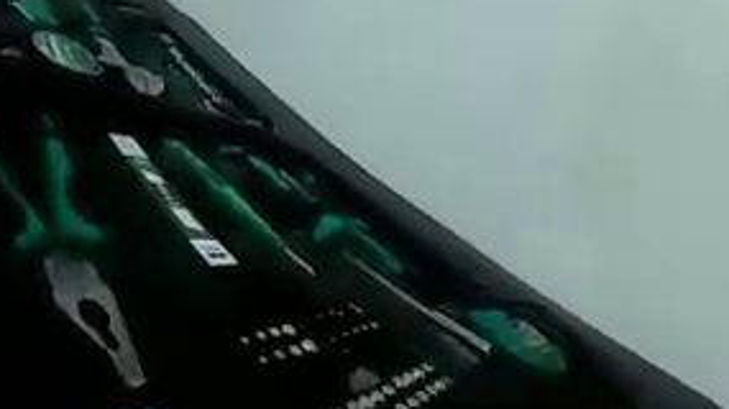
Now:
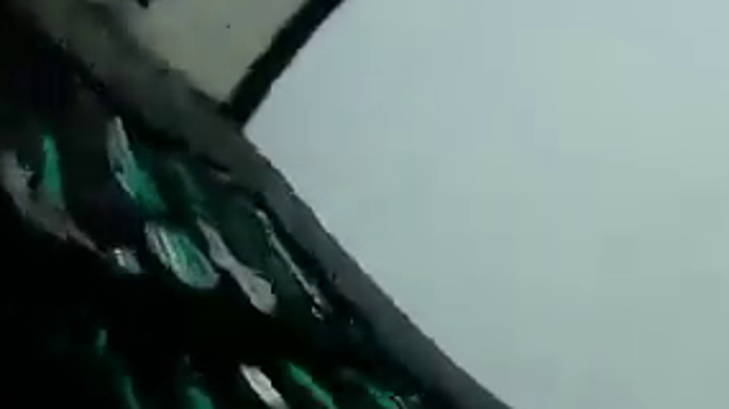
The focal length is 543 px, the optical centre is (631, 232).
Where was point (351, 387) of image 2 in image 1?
[233, 158]
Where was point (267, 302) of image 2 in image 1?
[153, 89]
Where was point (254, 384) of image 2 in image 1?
[119, 145]
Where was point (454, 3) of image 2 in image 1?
out of view
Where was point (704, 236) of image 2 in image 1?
[625, 23]
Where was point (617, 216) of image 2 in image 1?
[534, 9]
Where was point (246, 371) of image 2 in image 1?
[115, 137]
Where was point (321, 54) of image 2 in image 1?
out of view
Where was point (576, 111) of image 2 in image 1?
out of view
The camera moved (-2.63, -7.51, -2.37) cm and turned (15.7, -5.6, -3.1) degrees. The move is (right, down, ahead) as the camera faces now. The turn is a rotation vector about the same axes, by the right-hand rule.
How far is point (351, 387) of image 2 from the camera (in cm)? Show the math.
In image 1: (233, 158)
Lens distortion: too large to triangulate
Depth by eye ≈ 28.7 cm
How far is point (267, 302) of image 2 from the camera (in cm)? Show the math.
In image 1: (153, 89)
Lens distortion: too large to triangulate
Depth by eye ≈ 28.5 cm
